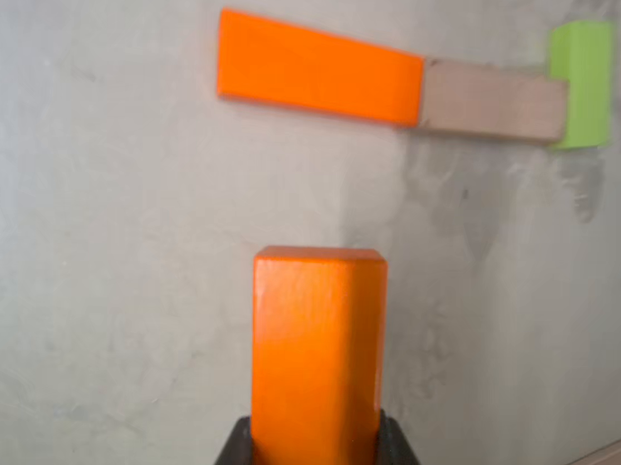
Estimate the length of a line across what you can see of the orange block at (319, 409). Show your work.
Actual size ≈ 2.9 cm
Edges: (251, 408), (379, 411)
Apparent size = √((379 − 251)² + (411 − 408)²) = 128 px
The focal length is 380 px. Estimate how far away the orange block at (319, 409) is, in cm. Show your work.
Distance = focal length × actual size / apparent size = 380 × 2.9 / 128 = 8.6 cm
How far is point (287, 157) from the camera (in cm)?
17.2
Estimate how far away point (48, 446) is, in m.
0.154
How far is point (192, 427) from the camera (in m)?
0.173
